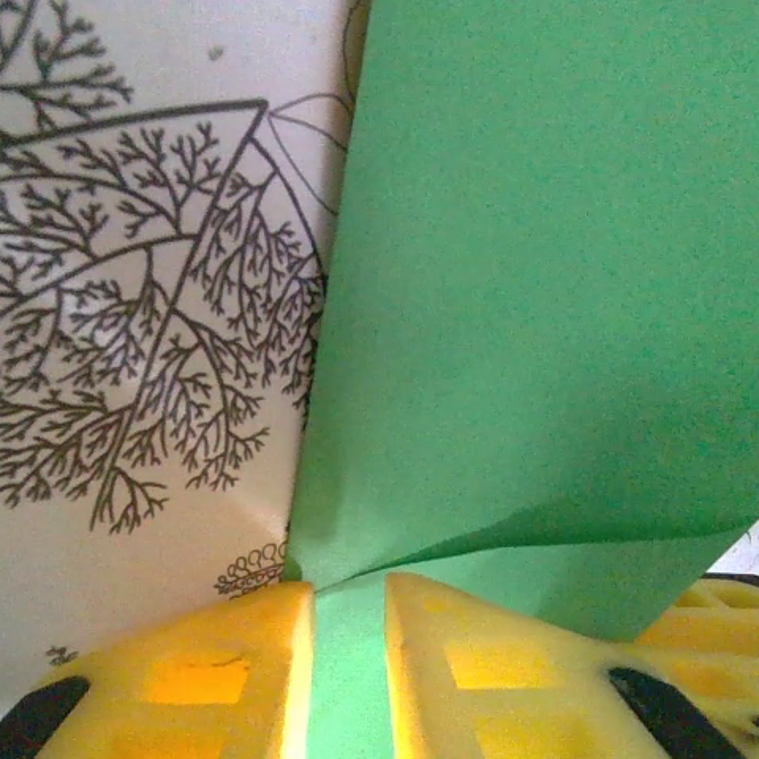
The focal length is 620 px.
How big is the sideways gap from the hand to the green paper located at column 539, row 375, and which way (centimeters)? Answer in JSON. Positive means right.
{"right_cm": 3.2}
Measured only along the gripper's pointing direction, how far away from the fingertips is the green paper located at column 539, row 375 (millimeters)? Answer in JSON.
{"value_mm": 23}
